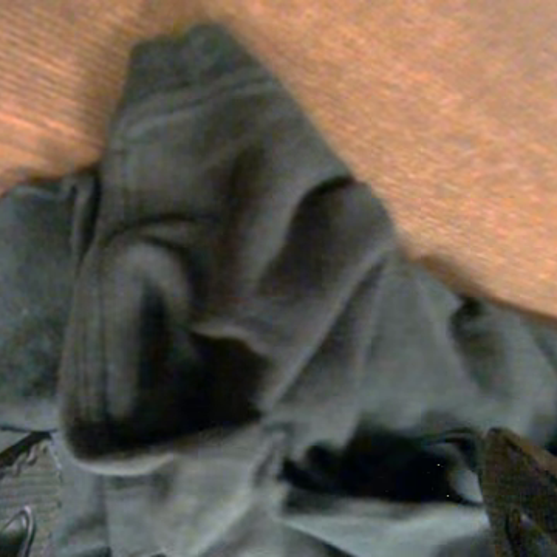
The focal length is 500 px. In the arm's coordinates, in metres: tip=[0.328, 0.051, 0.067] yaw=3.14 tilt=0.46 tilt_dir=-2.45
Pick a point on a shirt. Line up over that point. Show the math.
Shirt: at (226, 311)
Where the gripper would land: (197, 356)
Offset right in the image ≈ 0.008 m
Offset up in the image ≈ 0.015 m
Image right, in the arm's axes = (cos(yaw), sin(yaw)) = (cos(3.14), sin(3.14)) = (-1.000, 0.002)
Image up, in the arm's axes = (-sin(yaw), cos(yaw)) = (-0.002, -1.000)
Move = offset right × image right + offset up × image up = 0.008 × (-1.000, 0.002) + 0.015 × (-0.002, -1.000) = (-0.008, -0.015) m
Goal = tip + move = (0.328, 0.051) + (-0.008, -0.015) = (0.320, 0.036) m
Distance to move = √((-0.008)² + (-0.015)²) = 0.017 m
Already lined up (within 0.02 m)? 0.017 < 0.02, so yes
